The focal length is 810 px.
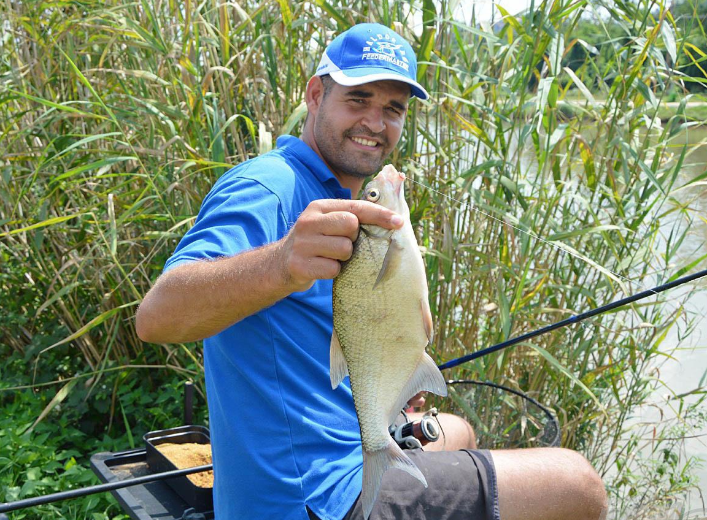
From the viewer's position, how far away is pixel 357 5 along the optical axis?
10.4ft

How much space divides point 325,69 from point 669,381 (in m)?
3.39

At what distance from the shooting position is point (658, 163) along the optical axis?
309 centimetres

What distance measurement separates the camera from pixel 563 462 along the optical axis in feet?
7.20

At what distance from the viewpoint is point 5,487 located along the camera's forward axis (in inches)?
125

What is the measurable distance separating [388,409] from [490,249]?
157 centimetres

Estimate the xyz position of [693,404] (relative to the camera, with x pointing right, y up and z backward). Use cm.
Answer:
(160, -68, -381)

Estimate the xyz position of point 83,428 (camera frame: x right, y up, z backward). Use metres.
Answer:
(-1.26, -0.79, -3.74)

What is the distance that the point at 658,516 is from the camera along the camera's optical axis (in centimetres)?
356

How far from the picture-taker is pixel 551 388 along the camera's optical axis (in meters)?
3.26

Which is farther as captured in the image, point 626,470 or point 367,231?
point 626,470

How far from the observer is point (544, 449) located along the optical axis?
2.25 meters

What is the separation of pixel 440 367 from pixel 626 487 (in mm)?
1949

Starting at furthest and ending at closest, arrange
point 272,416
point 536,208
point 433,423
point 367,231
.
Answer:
point 536,208 → point 433,423 → point 272,416 → point 367,231

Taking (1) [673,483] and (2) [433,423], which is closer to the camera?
(2) [433,423]

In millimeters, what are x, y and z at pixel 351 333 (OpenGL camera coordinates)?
(-4, -148, -1609)

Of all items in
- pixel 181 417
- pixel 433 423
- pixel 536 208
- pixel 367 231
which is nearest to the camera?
pixel 367 231

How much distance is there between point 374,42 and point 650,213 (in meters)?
1.75

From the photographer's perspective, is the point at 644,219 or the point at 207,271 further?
the point at 644,219

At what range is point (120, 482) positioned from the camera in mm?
2087

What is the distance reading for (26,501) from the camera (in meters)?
1.95

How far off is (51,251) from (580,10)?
2.59 meters

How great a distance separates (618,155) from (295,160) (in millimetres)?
1558
